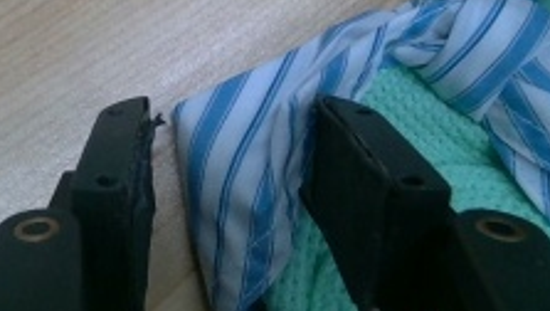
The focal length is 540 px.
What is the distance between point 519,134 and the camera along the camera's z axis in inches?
4.59

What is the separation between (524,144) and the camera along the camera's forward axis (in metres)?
0.117

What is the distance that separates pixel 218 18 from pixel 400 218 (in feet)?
0.221

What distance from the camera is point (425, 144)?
118mm

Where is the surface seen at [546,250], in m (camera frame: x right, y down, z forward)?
(0.030, 0.011, 0.069)

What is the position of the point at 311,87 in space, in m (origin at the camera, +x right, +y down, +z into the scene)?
(0.006, -0.012, 0.097)

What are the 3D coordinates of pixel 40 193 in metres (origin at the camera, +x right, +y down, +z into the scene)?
(-0.048, 0.008, 0.103)

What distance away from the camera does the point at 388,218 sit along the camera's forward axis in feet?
0.236

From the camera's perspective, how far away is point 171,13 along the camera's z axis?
116 millimetres

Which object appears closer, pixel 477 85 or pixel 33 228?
pixel 33 228

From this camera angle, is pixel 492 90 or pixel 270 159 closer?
pixel 270 159

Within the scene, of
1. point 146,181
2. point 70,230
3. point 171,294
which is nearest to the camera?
point 70,230

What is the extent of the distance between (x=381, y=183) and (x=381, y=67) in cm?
5.0

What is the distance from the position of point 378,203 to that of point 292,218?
2.2 cm

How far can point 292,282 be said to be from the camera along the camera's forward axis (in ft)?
0.307

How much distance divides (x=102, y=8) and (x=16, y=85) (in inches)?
1.00

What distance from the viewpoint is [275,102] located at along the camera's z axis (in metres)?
0.093

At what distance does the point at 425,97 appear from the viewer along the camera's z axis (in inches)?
4.68

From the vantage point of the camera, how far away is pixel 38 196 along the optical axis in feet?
0.338

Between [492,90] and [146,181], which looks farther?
[492,90]

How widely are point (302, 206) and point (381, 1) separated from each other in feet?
0.202

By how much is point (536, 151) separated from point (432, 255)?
0.176ft

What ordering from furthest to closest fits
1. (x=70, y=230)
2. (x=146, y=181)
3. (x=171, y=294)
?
(x=171, y=294)
(x=146, y=181)
(x=70, y=230)
